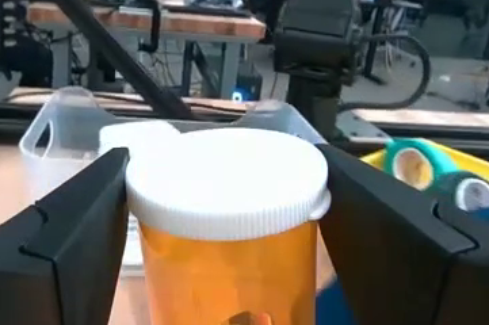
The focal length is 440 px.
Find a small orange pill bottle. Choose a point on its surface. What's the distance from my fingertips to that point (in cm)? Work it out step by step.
Where the fingertips would meet: pixel (231, 173), depth ≈ 10.9 cm
Small orange pill bottle: pixel (224, 253), depth ≈ 8.3 cm
Ahead = object depth - fingertip depth = 8.3 - 10.9 = -2.6 cm
Right of the fingertips ≈ -0.4 cm
Down from the fingertips ≈ 1.1 cm
Straight-line distance = √(ahead² + right² + down²) = √((-2.6)² + (-0.4)² + 1.1²) = 2.9 cm
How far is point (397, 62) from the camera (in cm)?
427.1
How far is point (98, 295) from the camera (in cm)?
7.8
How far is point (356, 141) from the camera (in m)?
0.461
